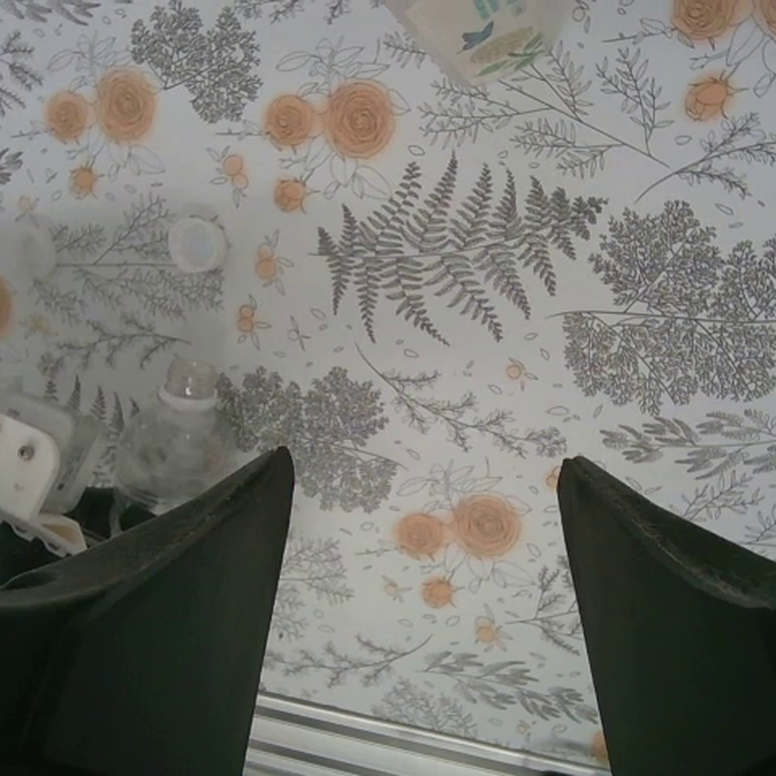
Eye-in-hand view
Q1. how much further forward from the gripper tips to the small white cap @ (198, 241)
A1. roughly 8.7 inches

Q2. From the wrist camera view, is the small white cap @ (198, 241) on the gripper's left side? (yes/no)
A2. yes

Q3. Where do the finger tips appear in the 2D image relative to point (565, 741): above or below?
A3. above

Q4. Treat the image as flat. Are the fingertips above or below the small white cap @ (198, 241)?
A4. below

